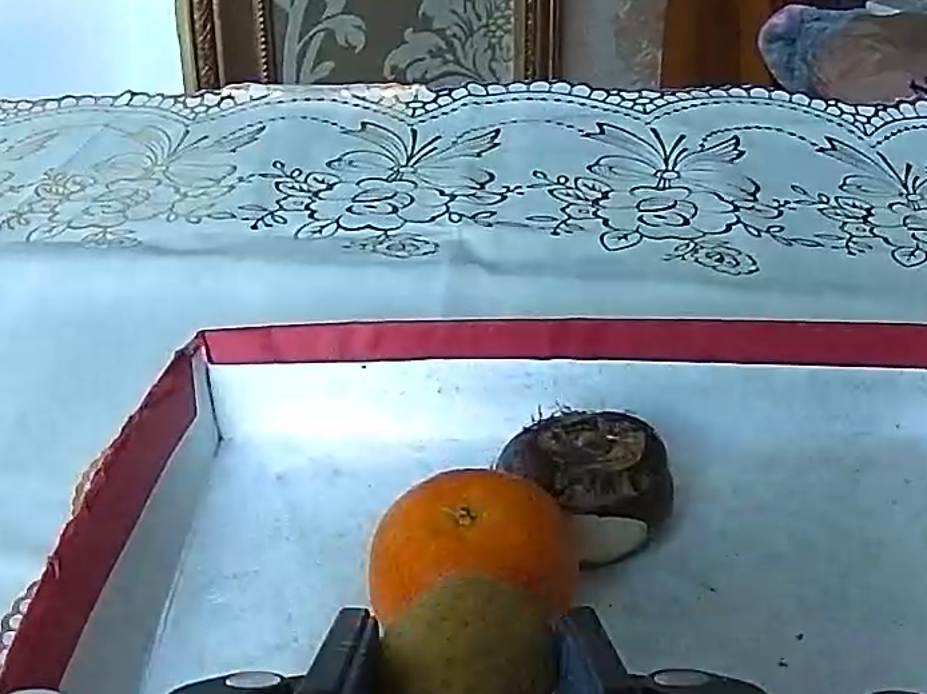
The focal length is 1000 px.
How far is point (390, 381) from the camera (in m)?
0.265
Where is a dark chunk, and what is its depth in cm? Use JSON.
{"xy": [591, 461], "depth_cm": 22.9}
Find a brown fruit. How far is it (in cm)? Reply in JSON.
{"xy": [464, 674], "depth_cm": 13.0}
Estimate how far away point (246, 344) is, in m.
0.259
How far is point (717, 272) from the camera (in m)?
0.360
